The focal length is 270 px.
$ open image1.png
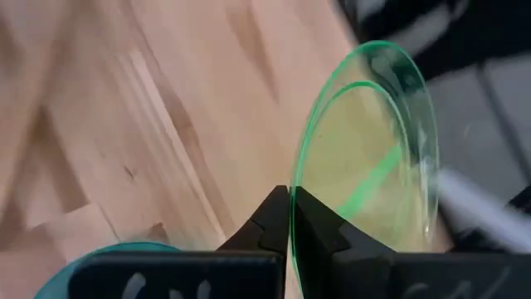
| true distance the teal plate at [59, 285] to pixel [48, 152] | 4 inches |
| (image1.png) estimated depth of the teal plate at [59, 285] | 8 inches |
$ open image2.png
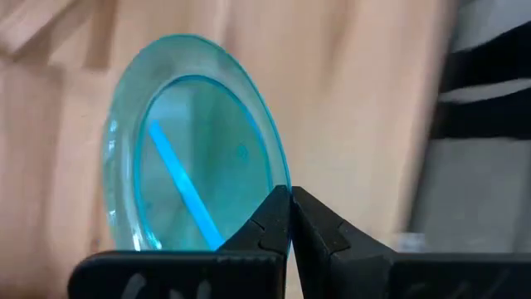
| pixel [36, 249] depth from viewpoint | 9 inches |
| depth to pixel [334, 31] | 10 inches |
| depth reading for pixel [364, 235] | 3 inches |
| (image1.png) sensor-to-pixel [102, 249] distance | 9 inches |
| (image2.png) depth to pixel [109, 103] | 9 inches |
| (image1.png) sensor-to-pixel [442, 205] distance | 13 inches |
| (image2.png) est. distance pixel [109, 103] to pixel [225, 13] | 5 inches |
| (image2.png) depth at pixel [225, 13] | 9 inches |
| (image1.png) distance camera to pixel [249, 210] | 10 inches |
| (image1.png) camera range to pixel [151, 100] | 10 inches |
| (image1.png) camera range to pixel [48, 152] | 9 inches |
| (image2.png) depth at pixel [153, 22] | 9 inches |
